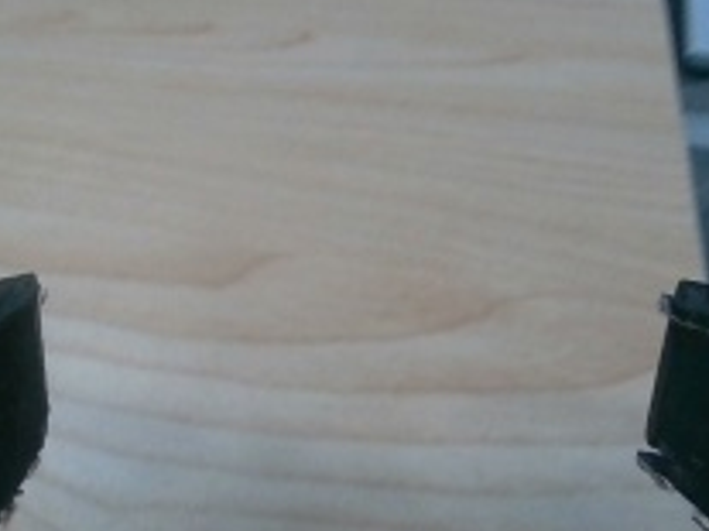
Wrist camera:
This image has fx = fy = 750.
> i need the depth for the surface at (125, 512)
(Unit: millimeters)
It's 126 mm away.
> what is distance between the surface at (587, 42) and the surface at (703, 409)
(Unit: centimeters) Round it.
That's roughly 18 cm.
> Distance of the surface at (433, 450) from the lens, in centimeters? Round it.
Maybe 14 cm.
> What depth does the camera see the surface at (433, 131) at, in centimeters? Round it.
Around 21 cm.
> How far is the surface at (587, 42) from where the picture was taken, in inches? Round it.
I'd say 10 in.
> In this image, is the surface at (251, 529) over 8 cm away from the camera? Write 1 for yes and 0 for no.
1
